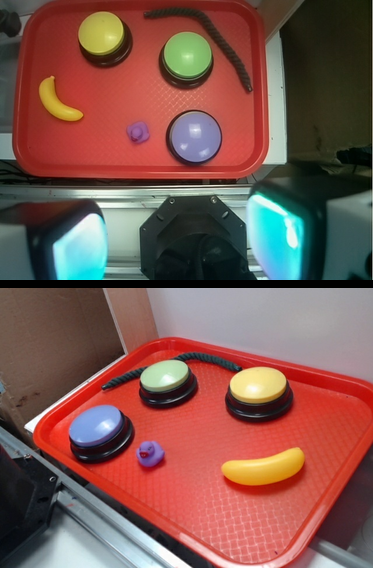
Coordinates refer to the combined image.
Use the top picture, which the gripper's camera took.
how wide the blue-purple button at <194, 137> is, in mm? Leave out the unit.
75

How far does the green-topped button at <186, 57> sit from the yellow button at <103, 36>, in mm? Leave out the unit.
129

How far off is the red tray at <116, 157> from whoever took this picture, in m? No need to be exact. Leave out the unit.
0.30

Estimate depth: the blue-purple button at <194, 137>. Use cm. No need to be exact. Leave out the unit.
28

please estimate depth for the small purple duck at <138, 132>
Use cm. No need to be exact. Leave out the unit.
29

